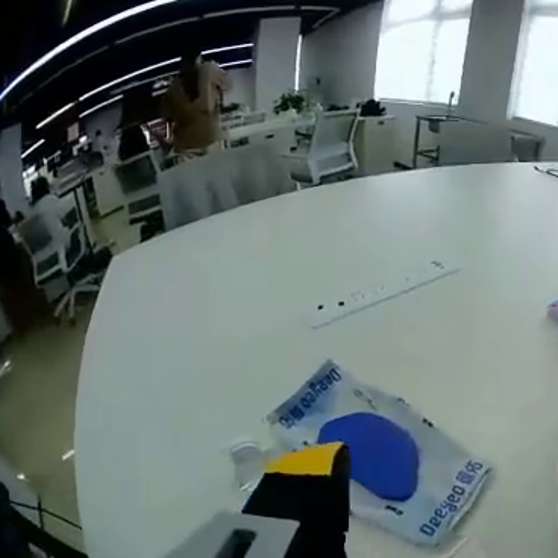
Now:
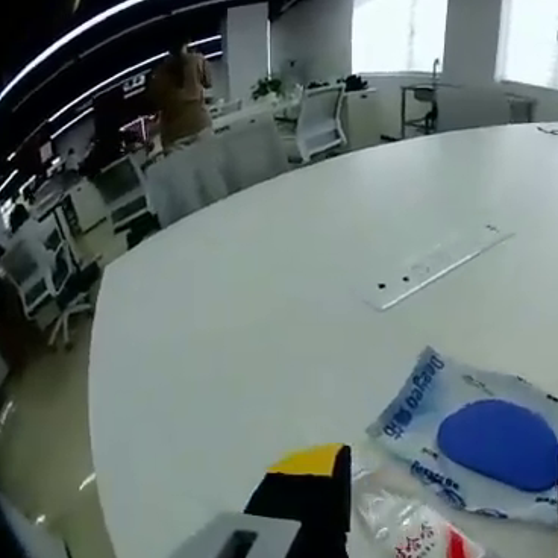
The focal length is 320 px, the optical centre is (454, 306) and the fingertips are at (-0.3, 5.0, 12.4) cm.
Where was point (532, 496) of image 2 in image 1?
[384, 503]
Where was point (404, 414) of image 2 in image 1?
[297, 411]
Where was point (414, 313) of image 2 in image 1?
[340, 334]
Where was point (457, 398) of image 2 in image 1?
[343, 407]
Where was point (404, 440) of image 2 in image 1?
[293, 431]
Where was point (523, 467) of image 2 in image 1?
[383, 476]
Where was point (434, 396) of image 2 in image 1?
[326, 401]
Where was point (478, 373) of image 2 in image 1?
[368, 390]
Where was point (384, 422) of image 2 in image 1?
[279, 414]
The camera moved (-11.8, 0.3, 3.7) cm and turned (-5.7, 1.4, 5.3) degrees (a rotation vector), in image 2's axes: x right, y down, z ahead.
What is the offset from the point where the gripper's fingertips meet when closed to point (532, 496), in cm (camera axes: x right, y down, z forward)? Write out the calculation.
Match in image 1: (384, 503)
Lens distortion: too large to triangulate
Depth ≈ 22.3 cm
Right of the camera ≈ 6.4 cm
Down from the camera ≈ 15.6 cm
From the fingertips = (right, down, depth) - fingertips = (6.4, 15.6, 22.3) - (-0.3, 5.0, 12.4) = (6.7, 10.6, 9.9) cm
Between the fingers? no
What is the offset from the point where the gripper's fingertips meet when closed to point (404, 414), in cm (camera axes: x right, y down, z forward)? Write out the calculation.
Match in image 1: (297, 411)
Lens distortion: too large to triangulate
Depth ≈ 26.1 cm
Right of the camera ≈ -4.3 cm
Down from the camera ≈ 9.2 cm
From the fingertips = (right, down, depth) - fingertips = (-4.3, 9.2, 26.1) - (-0.3, 5.0, 12.4) = (-4.0, 4.2, 13.7) cm
Between the fingers? no
